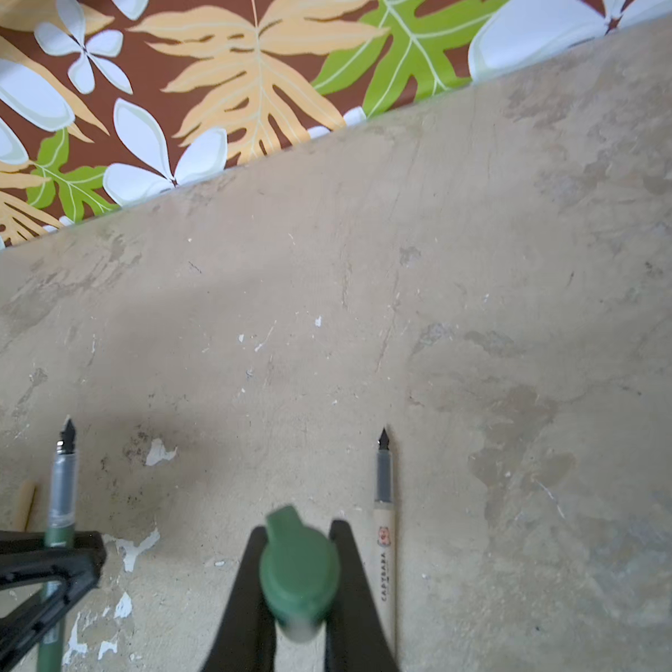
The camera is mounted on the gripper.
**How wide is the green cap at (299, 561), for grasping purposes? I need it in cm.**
1.4 centimeters.

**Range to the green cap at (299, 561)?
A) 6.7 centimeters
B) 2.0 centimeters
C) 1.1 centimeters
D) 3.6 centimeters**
A

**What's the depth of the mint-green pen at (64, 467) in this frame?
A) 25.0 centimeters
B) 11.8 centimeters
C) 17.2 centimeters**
C

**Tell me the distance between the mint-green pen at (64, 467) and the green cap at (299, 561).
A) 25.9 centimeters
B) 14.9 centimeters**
B

